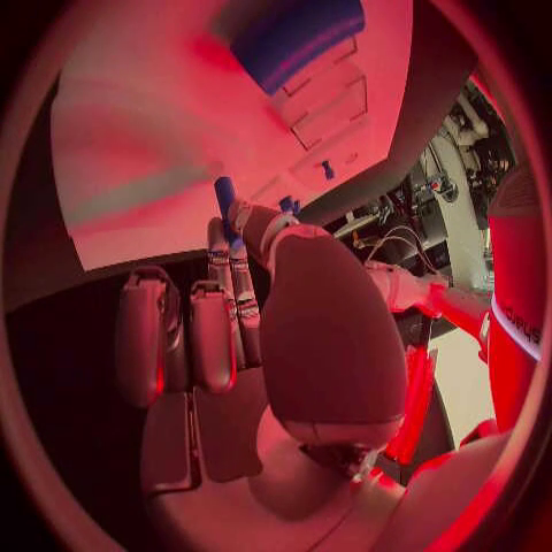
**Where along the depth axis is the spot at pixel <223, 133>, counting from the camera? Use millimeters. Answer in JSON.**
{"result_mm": 99}

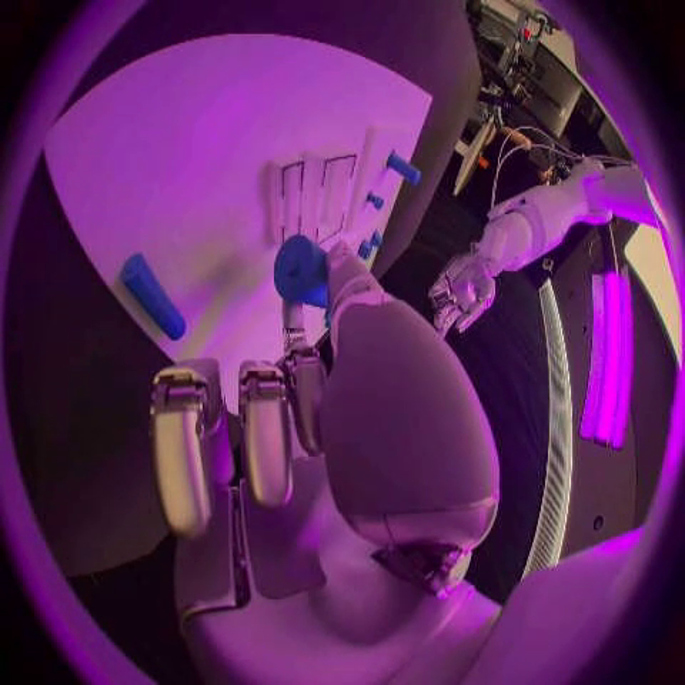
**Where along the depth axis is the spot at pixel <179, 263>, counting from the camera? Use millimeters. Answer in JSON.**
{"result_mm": 88}

